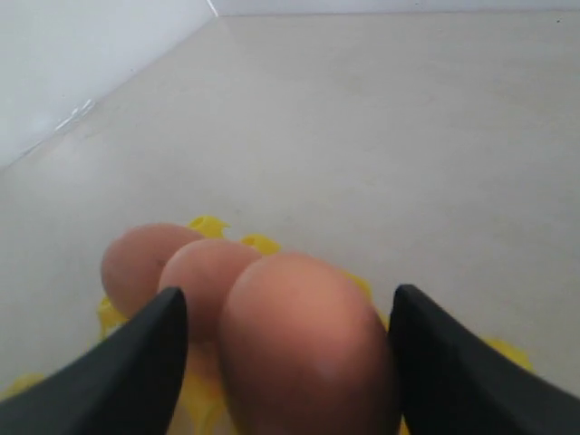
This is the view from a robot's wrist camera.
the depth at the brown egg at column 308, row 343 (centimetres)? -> Roughly 9.1 cm.
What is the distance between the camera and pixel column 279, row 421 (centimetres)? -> It's roughly 8.9 cm from the lens.
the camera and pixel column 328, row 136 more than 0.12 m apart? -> Yes
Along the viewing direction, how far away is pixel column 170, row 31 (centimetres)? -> Estimated at 66.3 cm.
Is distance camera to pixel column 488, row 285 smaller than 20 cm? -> Yes
